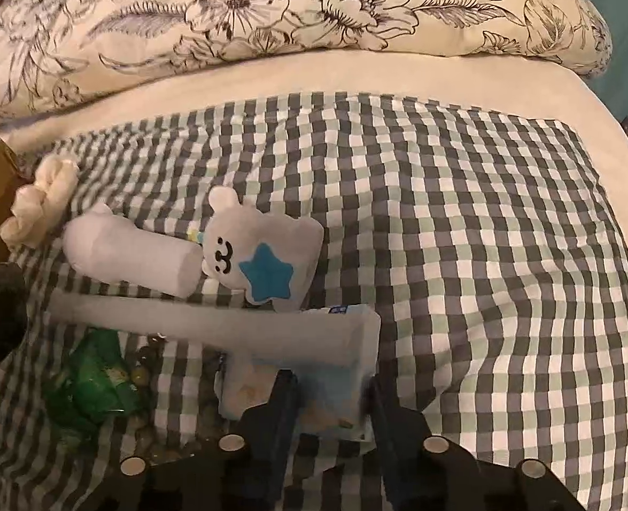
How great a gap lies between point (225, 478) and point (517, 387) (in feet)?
0.486

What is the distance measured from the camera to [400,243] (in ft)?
0.600

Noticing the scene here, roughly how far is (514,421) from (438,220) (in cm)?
12.2

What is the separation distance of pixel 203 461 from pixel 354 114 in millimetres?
231

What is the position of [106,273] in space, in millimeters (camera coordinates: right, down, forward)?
(-125, 7, 170)

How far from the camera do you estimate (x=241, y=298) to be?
0.179m

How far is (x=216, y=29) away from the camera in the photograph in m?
0.268

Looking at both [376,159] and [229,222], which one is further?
[376,159]

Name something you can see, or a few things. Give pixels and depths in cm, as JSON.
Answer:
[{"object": "blue star", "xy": [262, 258], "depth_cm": 14.7}, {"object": "white bottle", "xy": [131, 253], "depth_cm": 16.8}, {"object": "green packet", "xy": [93, 381], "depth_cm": 14.0}, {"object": "checked blanket", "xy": [467, 258], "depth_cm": 17.1}, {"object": "long white strip", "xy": [206, 322], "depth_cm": 14.1}, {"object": "light blue tissue pack", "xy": [328, 371], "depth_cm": 10.9}]

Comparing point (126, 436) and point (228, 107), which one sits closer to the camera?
point (126, 436)

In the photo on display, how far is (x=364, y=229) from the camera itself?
187 millimetres

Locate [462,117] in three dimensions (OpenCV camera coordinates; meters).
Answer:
(0.116, -0.114, 0.230)

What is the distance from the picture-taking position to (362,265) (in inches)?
7.02

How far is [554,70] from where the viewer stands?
0.312m

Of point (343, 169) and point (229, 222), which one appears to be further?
point (343, 169)

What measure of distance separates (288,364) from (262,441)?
4.3 centimetres

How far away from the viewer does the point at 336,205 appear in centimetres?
19.8

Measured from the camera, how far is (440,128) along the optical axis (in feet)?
0.723
